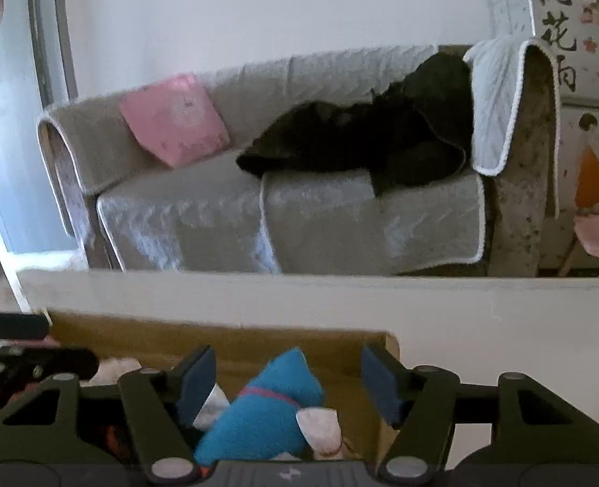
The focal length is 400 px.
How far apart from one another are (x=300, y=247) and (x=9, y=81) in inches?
75.30

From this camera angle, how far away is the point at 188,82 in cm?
145.9

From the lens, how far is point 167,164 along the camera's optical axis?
135.9 centimetres

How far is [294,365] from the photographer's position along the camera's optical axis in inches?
8.69

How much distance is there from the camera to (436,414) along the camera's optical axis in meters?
0.07

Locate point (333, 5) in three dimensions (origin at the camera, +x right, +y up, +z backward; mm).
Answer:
(143, 966, -1397)

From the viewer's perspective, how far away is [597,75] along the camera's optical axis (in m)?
0.86

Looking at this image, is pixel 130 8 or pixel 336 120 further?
pixel 130 8

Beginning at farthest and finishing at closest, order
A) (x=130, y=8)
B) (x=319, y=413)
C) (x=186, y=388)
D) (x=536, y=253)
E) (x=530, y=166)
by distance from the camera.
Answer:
(x=130, y=8) > (x=536, y=253) > (x=530, y=166) > (x=319, y=413) > (x=186, y=388)

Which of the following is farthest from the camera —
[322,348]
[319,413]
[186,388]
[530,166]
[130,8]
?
[130,8]

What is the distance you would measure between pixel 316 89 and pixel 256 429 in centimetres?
141.5

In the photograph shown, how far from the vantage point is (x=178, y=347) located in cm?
27.4

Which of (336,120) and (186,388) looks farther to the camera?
(336,120)

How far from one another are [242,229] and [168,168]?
47.4 centimetres

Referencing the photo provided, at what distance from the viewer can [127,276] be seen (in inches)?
18.85

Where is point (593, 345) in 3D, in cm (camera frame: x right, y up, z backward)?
(24.3, -8.1, -25.2)

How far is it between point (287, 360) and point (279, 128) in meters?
1.00

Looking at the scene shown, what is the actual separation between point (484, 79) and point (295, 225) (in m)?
0.62

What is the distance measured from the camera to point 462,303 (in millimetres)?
339

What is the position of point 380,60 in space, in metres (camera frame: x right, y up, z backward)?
(0.304, 0.684, -1.349)

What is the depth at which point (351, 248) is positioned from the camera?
1.02 meters

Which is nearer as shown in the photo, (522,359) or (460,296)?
(522,359)

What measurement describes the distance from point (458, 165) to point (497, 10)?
83.8cm
